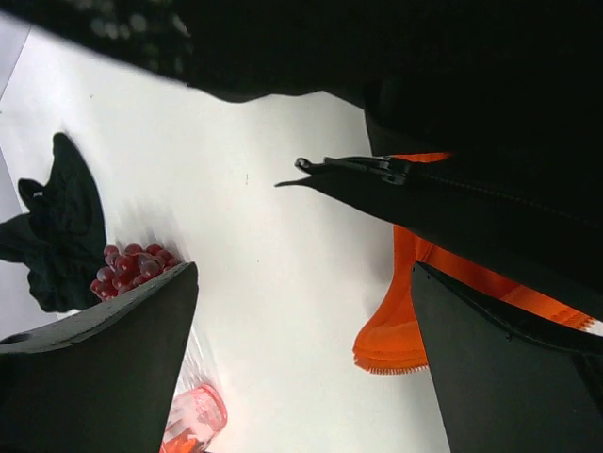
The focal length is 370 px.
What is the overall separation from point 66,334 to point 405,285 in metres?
0.226

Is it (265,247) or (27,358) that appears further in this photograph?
(265,247)

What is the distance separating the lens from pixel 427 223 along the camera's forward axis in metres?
0.168

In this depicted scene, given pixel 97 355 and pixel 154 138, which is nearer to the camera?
pixel 97 355

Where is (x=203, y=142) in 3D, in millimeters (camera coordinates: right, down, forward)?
(-109, -92, 389)

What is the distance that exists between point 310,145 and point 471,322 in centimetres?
23.4

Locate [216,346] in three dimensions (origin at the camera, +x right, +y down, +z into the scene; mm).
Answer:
(-110, 144, 452)

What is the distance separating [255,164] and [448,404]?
278 millimetres

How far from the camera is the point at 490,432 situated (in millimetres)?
86

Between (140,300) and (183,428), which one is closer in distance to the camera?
(140,300)

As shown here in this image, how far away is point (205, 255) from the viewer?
42.6 centimetres

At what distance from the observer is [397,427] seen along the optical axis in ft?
1.017

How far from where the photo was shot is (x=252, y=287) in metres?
0.388

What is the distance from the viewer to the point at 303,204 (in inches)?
12.70

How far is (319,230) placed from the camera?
318 millimetres

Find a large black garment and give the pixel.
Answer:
(424,85)

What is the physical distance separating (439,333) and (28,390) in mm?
107

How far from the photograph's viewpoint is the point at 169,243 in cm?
47.0
